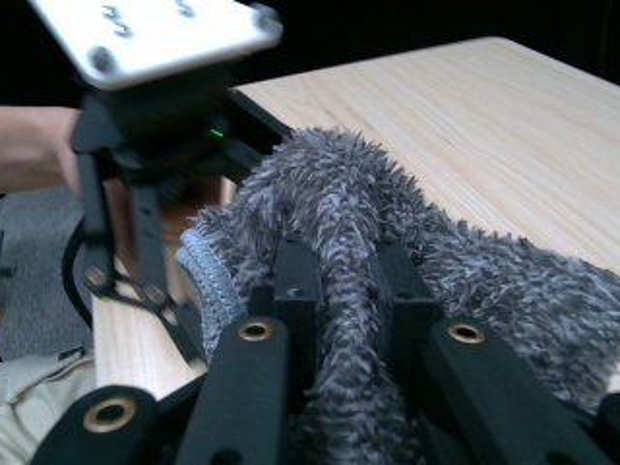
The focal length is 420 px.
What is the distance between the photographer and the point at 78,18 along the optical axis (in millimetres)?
119

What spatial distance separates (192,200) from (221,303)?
10.6 centimetres

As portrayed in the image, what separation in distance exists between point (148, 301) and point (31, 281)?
133.4cm

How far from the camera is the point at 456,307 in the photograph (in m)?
0.101

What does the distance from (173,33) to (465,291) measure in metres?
0.108

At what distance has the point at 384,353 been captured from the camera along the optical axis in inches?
3.20

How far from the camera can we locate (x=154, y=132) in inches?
6.36

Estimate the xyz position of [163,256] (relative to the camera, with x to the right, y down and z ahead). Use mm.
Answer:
(-55, 9, 154)

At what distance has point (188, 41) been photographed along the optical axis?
0.122m

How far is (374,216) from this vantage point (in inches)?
4.10

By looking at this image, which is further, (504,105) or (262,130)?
(504,105)

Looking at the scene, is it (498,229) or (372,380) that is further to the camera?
(498,229)

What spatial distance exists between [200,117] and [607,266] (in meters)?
0.281

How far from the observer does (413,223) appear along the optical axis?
122 mm

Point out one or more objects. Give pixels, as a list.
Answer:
- cloth (427, 262)

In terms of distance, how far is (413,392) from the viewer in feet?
0.262

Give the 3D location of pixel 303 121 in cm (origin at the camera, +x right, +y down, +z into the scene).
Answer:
(-0.8, -11.9, 45.1)
